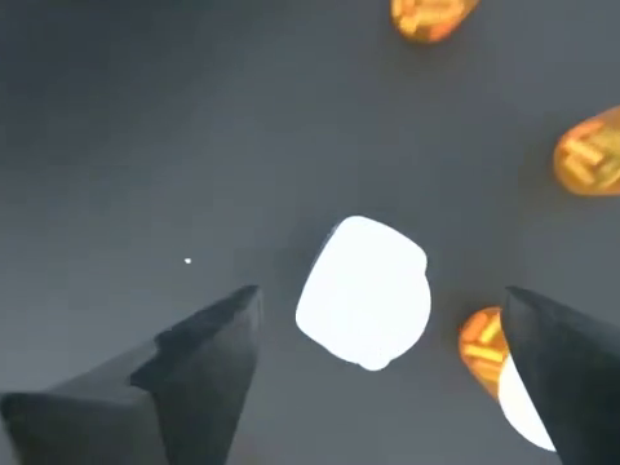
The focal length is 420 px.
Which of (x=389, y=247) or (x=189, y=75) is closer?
(x=389, y=247)

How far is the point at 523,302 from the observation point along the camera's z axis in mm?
90

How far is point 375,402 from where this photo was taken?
0.206 metres

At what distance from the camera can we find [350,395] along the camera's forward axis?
0.206 meters

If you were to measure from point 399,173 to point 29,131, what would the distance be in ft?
0.586

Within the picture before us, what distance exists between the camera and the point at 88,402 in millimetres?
48

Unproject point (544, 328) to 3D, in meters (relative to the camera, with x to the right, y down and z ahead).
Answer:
(0.048, 0.020, 0.082)

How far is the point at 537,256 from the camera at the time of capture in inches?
8.02

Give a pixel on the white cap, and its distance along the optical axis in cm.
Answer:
(363,291), 11.9 cm

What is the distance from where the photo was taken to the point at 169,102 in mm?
206

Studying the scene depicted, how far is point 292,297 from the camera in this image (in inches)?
8.14

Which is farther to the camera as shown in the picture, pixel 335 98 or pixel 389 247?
pixel 335 98

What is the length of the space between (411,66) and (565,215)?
0.356 ft

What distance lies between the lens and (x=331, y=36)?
0.205 metres

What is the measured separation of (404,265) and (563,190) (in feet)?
0.442

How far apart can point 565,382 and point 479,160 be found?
14.9 cm

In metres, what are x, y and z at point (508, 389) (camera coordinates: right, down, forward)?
(0.070, 0.055, 0.141)
